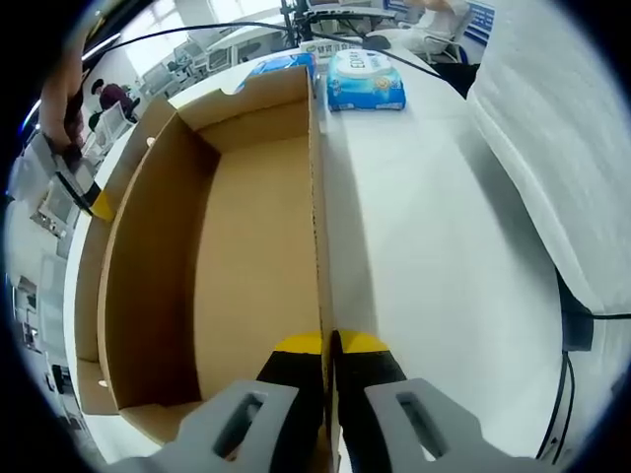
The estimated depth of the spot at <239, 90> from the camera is 0.15 meters.
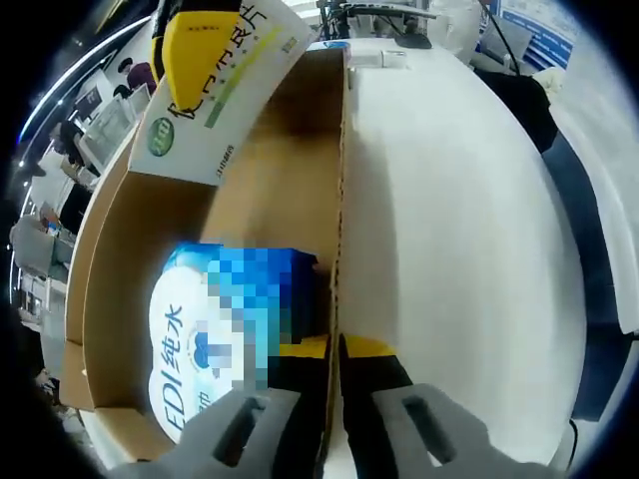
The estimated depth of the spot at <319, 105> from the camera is 0.17 meters.
